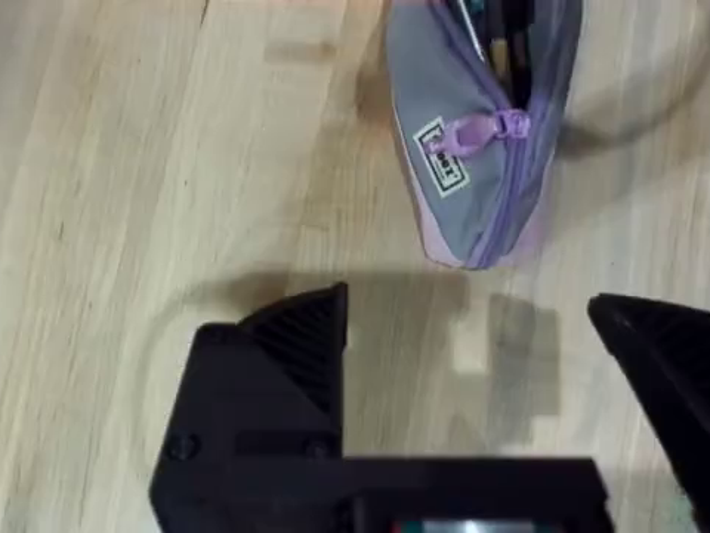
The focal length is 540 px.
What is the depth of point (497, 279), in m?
0.35
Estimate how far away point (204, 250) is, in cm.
34.4
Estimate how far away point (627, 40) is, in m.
0.36
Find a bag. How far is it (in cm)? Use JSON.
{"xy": [477, 142], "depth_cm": 27.9}
